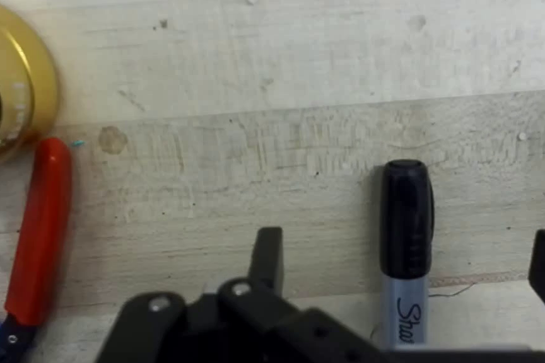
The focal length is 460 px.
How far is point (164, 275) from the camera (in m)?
0.22
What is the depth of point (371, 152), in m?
0.21
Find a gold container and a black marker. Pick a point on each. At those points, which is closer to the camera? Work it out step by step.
Gold container: at (38, 82), depth ≈ 17.5 cm
Black marker: at (406, 240), depth ≈ 19.7 cm
Compare the depths: 17.5 < 19.7
Closer: gold container
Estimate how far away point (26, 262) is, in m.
0.20
